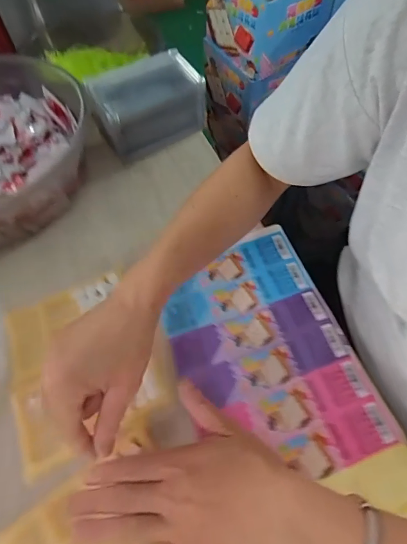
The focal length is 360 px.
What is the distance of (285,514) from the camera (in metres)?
0.254

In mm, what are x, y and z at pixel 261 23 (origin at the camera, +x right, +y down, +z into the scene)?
(92, -389, 517)

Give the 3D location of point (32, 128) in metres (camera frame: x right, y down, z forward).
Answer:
(-0.235, -0.198, 0.480)

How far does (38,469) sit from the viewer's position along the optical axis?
1.121 ft

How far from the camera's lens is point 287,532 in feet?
0.826

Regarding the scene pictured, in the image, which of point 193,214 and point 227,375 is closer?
point 193,214

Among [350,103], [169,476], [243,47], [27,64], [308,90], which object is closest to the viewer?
[350,103]

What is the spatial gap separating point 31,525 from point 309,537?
223mm

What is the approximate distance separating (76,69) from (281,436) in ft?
2.053

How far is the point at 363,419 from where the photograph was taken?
0.354m

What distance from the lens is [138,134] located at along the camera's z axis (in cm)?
46.6

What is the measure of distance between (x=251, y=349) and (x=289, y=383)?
0.047 metres

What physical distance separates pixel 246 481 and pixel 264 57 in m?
0.584

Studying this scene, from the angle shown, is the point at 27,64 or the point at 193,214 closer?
the point at 193,214

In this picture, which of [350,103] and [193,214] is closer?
[350,103]

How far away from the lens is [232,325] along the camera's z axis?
399mm

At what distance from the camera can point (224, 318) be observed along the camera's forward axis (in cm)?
40.2

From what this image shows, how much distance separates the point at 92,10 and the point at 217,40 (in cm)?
23.7

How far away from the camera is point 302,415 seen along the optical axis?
35.8cm

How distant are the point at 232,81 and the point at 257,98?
0.203ft

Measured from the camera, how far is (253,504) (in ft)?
0.856

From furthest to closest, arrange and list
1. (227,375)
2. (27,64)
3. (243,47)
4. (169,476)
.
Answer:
(243,47), (27,64), (227,375), (169,476)

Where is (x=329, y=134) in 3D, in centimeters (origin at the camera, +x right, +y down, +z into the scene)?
(10.1, -11.0, 27.4)
